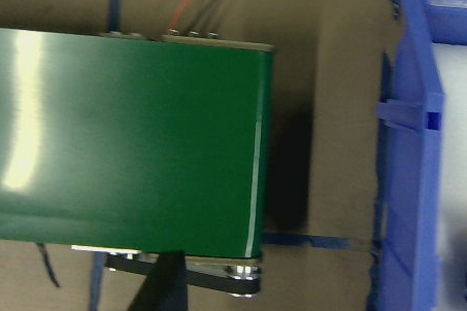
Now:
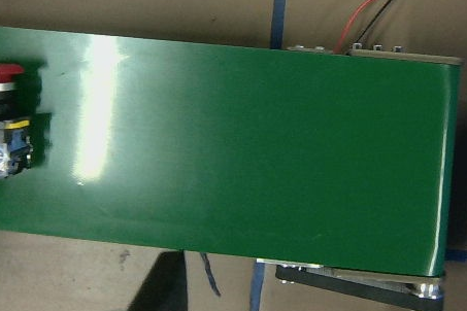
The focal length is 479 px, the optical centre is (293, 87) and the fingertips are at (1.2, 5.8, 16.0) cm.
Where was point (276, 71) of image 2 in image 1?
[88, 56]
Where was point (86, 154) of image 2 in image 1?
out of view
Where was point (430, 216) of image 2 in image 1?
[245, 200]
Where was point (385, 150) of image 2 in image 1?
[199, 135]
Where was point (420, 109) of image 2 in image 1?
[233, 95]
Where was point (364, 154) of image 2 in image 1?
[179, 139]
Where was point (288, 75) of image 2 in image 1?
[99, 60]
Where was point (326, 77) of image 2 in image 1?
[137, 62]
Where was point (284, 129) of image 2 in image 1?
[99, 114]
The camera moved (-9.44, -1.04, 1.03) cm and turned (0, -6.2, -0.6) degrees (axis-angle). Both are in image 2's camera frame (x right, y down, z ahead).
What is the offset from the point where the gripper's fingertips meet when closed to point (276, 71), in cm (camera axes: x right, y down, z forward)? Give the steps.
Same point in image 1: (88, 56)
Lens distortion: small
Without the rotation = (88, 56) rotated by (0, 6.2, 0.6) degrees = (147, 55)
Disparity in x = 147 − 276 = -129 px
Pixels from centre = 147 − 293 = -146 px
Depth = (focal length × move right − pixels from centre × move ahead) ÷ disparity = (479 × (-9.44) − (-146) × 1.03) ÷ (-129) = (-4521.76 − (-150.38)) ÷ (-129) = -4371.38 ÷ (-129) = 33.9 cm
Right of the camera = (x − centre x) × depth ÷ focal length = (276 − 293) × 33.9 ÷ 479 = -1.2 cm
Down from the camera = (y − centre y) × depth ÷ focal length = (71 − 87) × 33.9 ÷ 479 = -1.1 cm
Offset = (right, down, depth) − fingertips = (-1.2, -1.1, 33.9) − (1.2, 5.8, 16.0) = (-2.4, -6.9, 17.9) cm
Would the fingertips close on that exact spot? no
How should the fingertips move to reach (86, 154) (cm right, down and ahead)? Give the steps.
Same point in image 1: out of view, so can't triangulate
Depth ≈ 35.0 cm
Right of the camera = (x − centre x) × depth ÷ focal length = (86 − 293) × 35.0 ÷ 479 = -15.1 cm
Down from the camera = (y − centre y) × depth ÷ focal length = (154 − 87) × 35.0 ÷ 479 = 4.9 cm
Offset = (right, down, depth) − fingertips = (-15.1, 4.9, 35.0) − (1.2, 5.8, 16.0) = (-16.3, -0.9, 19.0) cm
Would the fingertips close on that exact spot? no
